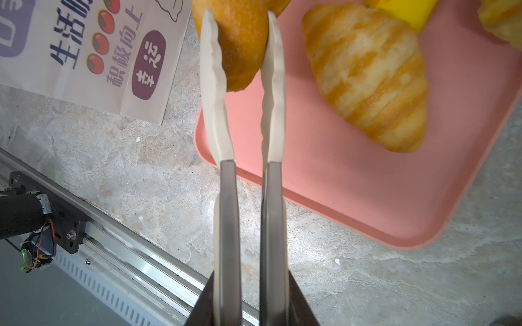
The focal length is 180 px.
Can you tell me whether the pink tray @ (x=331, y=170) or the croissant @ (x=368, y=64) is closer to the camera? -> the croissant
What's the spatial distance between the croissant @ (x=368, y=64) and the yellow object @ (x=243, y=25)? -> 9.5 cm
